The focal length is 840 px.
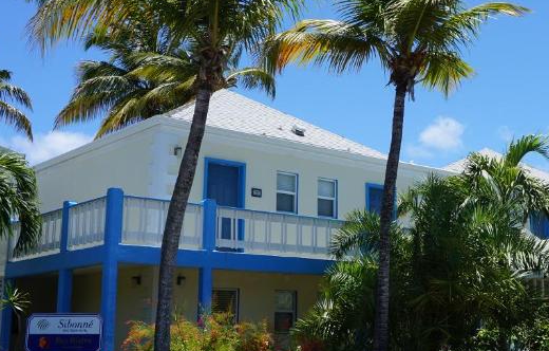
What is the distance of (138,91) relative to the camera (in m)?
31.9

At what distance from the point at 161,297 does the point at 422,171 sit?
11.8 metres

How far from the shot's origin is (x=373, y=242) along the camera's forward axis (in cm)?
1629

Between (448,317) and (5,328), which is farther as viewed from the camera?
(5,328)

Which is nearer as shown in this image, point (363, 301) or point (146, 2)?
point (146, 2)

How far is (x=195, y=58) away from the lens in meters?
12.9

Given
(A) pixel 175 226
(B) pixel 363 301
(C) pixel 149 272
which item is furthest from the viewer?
(C) pixel 149 272

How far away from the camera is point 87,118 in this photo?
106ft

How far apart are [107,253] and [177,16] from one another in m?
4.67

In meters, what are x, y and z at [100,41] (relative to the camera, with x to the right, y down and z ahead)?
(-2.89, -2.25, 14.45)

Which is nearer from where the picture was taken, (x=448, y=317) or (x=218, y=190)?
(x=448, y=317)

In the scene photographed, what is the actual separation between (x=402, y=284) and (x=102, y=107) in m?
20.0

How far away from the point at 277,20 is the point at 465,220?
195 inches

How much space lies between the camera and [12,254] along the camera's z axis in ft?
62.6

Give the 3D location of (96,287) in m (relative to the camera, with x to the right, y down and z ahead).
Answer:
(-4.09, 2.58, 20.24)

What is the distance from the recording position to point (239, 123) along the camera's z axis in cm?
2005

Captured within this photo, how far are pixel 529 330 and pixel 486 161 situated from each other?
12.6ft

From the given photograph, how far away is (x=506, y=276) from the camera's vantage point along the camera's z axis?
14.5 meters

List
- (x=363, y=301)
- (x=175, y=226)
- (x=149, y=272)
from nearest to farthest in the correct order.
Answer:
(x=175, y=226), (x=363, y=301), (x=149, y=272)

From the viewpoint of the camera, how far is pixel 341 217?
20.6 m

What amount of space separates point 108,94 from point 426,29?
19733 mm

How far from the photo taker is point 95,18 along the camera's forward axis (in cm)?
1277

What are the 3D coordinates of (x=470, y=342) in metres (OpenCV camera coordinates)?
(3.59, 3.06, 15.14)
